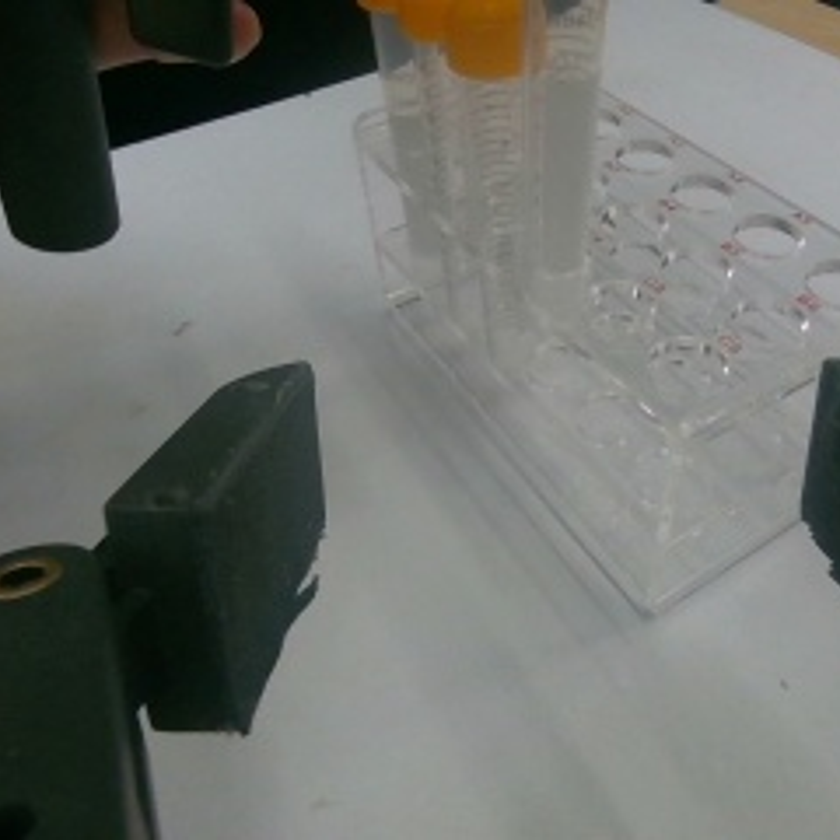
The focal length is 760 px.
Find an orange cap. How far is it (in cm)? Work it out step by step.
Position in the image: (491, 47)
Opposite edges: (449, 40), (523, 40)
Span in the image = 523 - 449 = 74 px
Actual span: about 1.6 cm
Distance from the camera = focal length * actual span / span in the image = 760 * 1.6 / 74 = 16.4 cm
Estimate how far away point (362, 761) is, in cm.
17.5
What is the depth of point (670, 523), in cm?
18.1
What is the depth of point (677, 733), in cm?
17.7
